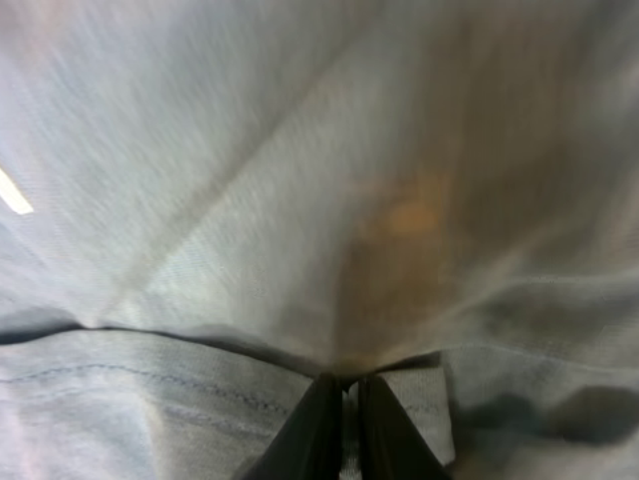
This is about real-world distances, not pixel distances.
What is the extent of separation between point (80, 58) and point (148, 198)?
0.083 feet

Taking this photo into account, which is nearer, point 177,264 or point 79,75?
point 79,75

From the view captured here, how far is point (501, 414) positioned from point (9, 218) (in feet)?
0.38

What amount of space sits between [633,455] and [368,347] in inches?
3.07

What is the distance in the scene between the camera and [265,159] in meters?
0.08

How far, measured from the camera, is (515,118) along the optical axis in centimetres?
7.7

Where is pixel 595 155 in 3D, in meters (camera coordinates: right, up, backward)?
(0.051, 0.016, -0.076)

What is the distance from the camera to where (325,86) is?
0.243 feet

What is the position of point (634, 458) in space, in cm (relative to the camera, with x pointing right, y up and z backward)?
(8.4, -5.8, -10.8)

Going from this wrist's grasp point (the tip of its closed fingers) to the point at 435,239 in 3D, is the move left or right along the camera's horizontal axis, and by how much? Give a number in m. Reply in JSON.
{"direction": "right", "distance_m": 0.018}

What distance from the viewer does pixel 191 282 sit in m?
0.10

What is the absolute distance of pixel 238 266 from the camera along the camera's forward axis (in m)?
0.09

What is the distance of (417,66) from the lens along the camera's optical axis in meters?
0.07

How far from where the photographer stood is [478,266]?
0.09 m

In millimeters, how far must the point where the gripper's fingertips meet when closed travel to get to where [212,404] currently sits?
36

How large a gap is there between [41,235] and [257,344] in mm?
50

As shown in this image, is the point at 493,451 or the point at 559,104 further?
the point at 493,451

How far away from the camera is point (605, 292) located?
87 mm

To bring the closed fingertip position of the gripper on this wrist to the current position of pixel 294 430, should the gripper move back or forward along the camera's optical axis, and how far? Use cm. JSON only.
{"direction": "back", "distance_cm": 2.8}

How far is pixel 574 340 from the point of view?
9.2 cm

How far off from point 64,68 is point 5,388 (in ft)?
0.28

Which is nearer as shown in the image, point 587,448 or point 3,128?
point 3,128

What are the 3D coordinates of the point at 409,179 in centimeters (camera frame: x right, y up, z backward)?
(1.8, 1.2, -8.5)

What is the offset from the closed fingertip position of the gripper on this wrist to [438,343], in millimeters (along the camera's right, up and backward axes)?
(22, 10, -7)

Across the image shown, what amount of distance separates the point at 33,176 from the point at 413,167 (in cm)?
7.0
